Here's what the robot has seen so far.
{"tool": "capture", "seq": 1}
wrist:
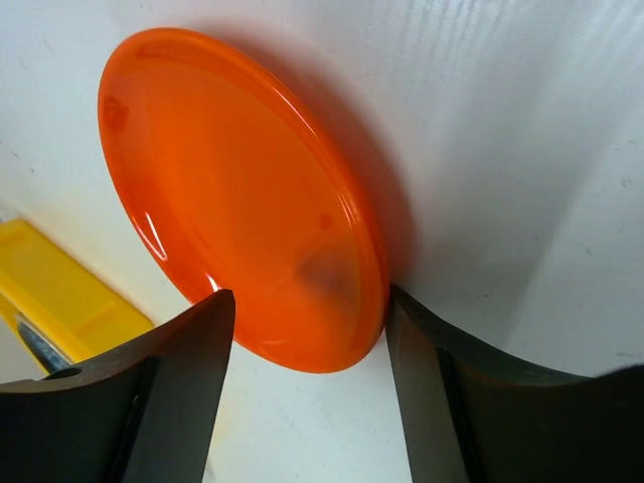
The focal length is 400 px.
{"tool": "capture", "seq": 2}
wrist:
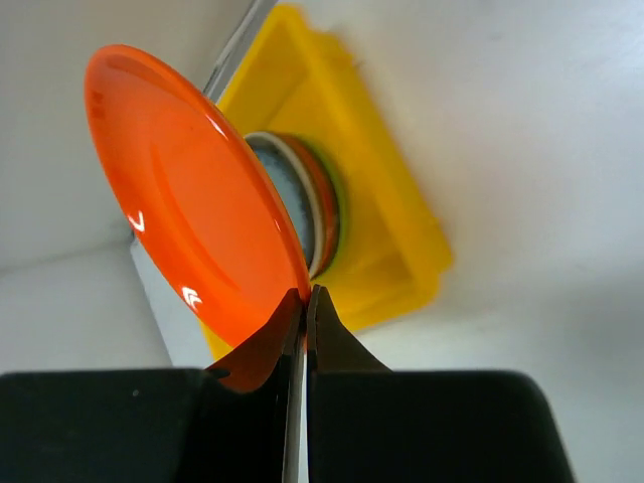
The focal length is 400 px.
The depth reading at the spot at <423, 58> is 28 cm.
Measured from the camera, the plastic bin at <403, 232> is 26 cm away.
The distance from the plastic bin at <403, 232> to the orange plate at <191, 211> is 13 cm.
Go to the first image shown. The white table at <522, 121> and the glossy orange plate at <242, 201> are 11 cm apart.
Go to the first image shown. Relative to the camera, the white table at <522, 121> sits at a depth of 9 cm.
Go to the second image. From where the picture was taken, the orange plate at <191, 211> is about 20 cm away.
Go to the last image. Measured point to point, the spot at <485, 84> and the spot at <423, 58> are 5 cm apart.
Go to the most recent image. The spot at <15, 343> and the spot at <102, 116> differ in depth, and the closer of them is the spot at <102, 116>.
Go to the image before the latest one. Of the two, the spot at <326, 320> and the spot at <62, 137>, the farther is the spot at <62, 137>.
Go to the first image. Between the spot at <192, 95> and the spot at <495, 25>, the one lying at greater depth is the spot at <192, 95>.
